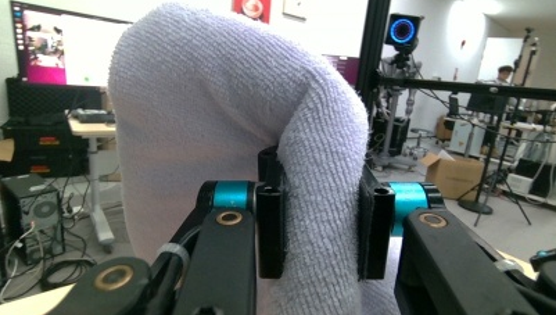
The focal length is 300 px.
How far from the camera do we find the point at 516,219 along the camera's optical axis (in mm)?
2470

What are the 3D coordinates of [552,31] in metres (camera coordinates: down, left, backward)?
(-1.825, -3.971, -4.252)

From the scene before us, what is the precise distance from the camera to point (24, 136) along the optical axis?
227.9cm

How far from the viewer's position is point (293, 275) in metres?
0.078

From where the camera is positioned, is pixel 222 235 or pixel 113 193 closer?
pixel 222 235

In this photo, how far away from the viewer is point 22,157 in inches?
90.52

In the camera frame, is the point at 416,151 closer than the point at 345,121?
No

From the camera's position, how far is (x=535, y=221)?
97.84 inches

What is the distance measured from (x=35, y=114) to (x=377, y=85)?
2628 millimetres

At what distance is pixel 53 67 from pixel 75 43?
15.7 centimetres

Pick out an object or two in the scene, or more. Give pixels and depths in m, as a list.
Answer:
- lit monitor (57,49): 1.473 m

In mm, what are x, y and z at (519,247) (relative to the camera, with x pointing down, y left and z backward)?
(619, -1658, -2022)

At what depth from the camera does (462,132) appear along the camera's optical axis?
12.783ft

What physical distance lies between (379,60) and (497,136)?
108.23 inches

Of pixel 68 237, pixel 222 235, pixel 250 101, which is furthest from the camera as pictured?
pixel 68 237

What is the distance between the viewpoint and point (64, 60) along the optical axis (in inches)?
58.91

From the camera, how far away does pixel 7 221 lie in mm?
1427

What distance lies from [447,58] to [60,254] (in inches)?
212.52
